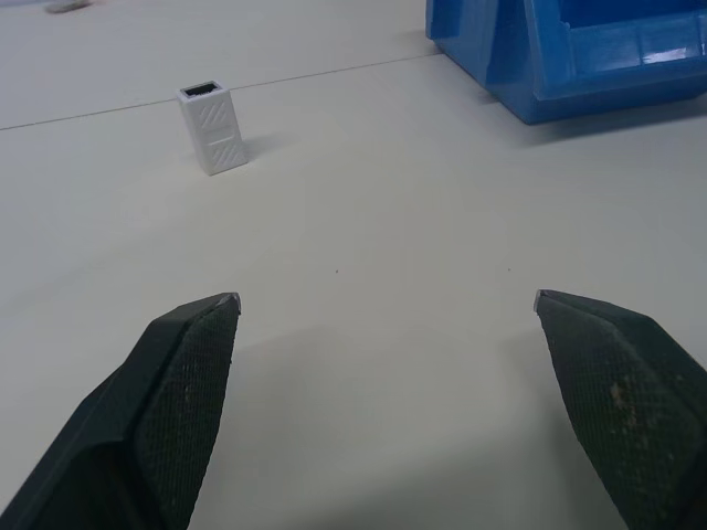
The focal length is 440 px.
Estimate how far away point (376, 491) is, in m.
0.092
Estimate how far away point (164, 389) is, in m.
0.064
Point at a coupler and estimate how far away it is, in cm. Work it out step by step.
Pixel: (209, 128)
Edges: (200, 84), (225, 170)
Size in the image = √((225 - 200)² + (170 - 84)²) = 90 px
Actual size ≈ 3.9 cm
Depth = focal length × actual size / size in the image = 440 × 3.9 / 90 = 19.1 cm
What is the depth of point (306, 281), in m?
0.139
